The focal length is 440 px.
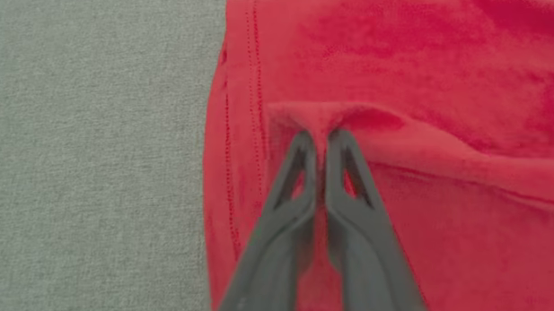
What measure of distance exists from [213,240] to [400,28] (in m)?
0.139

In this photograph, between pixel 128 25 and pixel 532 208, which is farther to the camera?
pixel 128 25

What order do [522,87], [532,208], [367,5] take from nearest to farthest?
[532,208]
[522,87]
[367,5]

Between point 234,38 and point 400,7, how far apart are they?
90 mm

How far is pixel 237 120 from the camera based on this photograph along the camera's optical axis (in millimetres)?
218

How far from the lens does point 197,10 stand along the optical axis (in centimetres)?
27.0

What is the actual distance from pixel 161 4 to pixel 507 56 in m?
0.208

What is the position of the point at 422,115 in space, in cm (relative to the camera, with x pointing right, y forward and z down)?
(6.9, 20.3, -1.9)

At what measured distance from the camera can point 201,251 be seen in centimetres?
20.1

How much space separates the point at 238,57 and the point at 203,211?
8.0cm

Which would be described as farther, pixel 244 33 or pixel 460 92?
pixel 244 33

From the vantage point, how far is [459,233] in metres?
0.163

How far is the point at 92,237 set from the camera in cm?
21.4

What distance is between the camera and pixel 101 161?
9.06 inches

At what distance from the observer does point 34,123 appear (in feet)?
0.818

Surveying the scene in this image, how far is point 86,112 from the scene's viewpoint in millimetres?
246

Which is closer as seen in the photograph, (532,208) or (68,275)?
(532,208)

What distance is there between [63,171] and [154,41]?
0.088 m

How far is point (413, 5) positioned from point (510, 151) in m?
0.089

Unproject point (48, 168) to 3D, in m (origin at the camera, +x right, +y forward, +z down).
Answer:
(-0.114, 0.235, 0.006)

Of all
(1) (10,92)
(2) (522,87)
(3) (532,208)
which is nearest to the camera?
(3) (532,208)

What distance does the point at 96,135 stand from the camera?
23.8 cm

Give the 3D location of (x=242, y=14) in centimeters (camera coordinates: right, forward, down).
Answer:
(-1.9, 23.6, -7.7)
